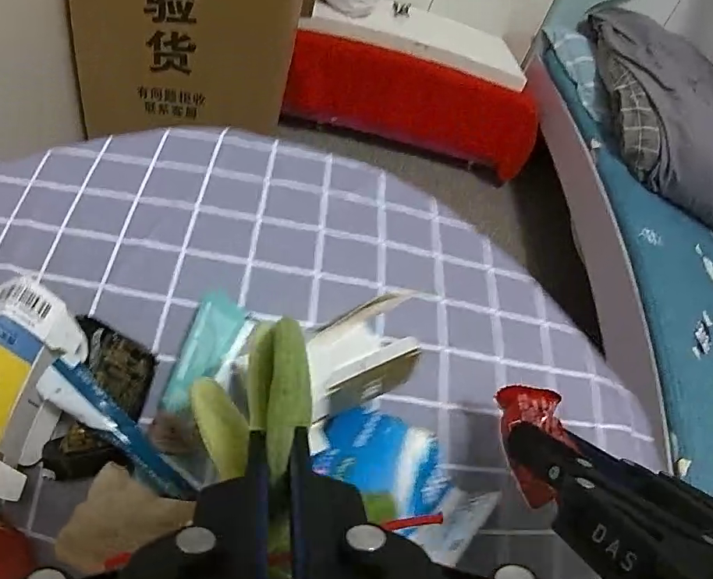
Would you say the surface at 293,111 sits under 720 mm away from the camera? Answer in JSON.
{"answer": false}
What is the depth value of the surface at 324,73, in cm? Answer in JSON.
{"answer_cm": 122.1}
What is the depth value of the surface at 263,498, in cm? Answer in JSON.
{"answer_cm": 8.9}
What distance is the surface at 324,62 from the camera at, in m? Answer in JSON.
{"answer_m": 1.195}
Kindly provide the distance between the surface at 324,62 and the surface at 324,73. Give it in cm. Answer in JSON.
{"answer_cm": 3.4}
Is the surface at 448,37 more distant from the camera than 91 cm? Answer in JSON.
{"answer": true}
